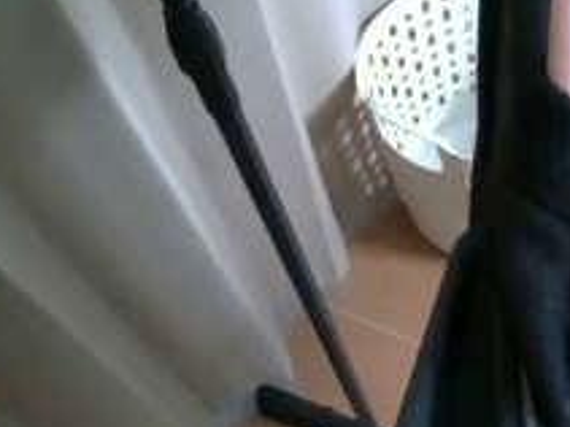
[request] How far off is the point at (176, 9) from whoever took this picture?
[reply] Roughly 60.2 centimetres
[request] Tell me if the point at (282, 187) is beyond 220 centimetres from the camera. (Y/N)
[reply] N
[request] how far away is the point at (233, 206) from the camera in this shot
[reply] Roughly 108.1 centimetres
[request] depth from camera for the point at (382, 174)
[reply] Roughly 145.8 centimetres
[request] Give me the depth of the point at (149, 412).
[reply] Roughly 102.4 centimetres
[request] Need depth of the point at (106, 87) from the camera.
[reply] Roughly 83.6 centimetres
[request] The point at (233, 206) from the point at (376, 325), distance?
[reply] Roughly 41.7 centimetres
